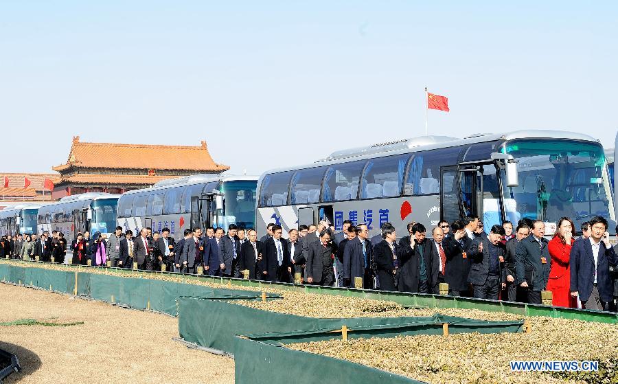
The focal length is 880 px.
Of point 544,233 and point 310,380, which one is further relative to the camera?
point 544,233

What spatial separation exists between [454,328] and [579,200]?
9.95 meters

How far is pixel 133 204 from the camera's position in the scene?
4022 centimetres

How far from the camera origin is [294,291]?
49.2 feet

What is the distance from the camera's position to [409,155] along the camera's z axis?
67.5 ft

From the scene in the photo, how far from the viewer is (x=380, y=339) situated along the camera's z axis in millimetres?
8148

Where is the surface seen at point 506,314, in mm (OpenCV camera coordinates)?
(2267, 1411, 10148)

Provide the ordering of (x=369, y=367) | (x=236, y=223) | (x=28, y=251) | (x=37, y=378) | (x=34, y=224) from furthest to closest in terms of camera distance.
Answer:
(x=34, y=224)
(x=28, y=251)
(x=236, y=223)
(x=37, y=378)
(x=369, y=367)

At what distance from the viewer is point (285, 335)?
8023mm

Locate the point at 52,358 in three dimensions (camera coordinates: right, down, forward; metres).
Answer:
(-3.93, 2.55, 13.54)

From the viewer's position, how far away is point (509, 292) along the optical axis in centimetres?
1483

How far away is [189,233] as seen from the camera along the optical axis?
24.0 meters

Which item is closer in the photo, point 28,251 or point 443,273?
point 443,273

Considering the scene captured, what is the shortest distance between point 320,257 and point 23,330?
19.6ft

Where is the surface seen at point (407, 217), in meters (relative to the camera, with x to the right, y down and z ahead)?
(2.25, 0.58, 20.20)

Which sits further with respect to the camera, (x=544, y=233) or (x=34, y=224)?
(x=34, y=224)

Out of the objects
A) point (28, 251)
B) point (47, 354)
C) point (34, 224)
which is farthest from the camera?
point (34, 224)

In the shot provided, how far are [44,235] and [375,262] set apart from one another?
1067 inches

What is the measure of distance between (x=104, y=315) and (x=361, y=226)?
6.94 meters

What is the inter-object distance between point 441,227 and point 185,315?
4469mm

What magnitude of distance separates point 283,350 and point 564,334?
2.87 metres

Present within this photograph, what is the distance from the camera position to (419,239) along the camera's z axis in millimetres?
14039

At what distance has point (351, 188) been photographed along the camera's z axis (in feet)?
73.4
